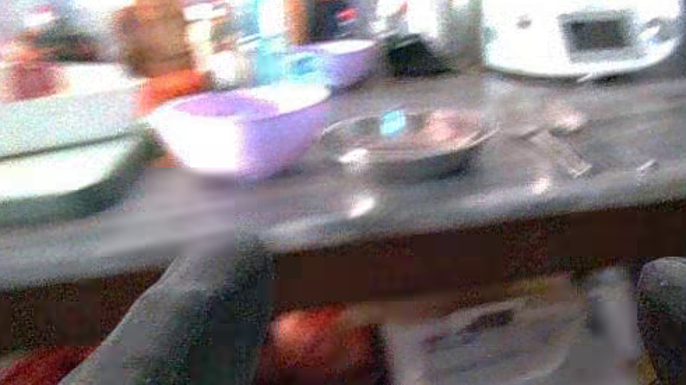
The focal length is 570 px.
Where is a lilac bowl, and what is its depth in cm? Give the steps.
Location: (250, 133)
Endpoints: (165, 143), (323, 124)
Size in the image = √((323 − 165)² + (143 − 124)²) = 159 px
Real size ≈ 13.6 cm
Depth = focal length × real size ÷ size in the image = 570 × 13.6 ÷ 159 = 48.8 cm
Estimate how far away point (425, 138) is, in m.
0.560
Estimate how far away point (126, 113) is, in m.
0.593
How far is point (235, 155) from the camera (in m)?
0.469
